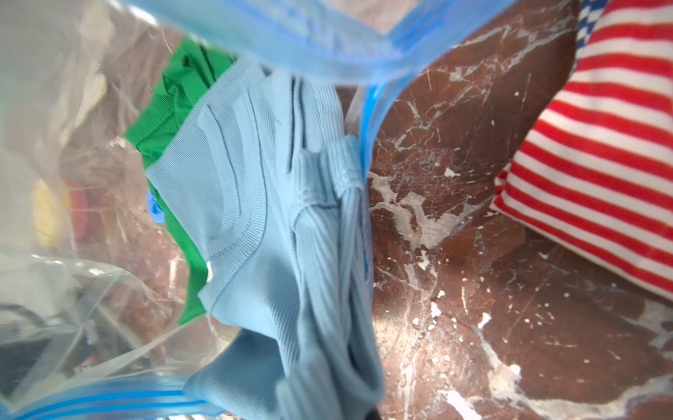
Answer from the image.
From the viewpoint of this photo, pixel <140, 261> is 324mm away.
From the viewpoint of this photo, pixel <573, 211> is 105mm away.
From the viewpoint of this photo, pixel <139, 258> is 326mm away.
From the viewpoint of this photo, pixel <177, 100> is 244mm away.
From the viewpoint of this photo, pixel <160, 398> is 136mm away.
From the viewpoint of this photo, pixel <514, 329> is 143mm away.
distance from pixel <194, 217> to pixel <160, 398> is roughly 133mm
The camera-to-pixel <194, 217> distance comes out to 224mm.
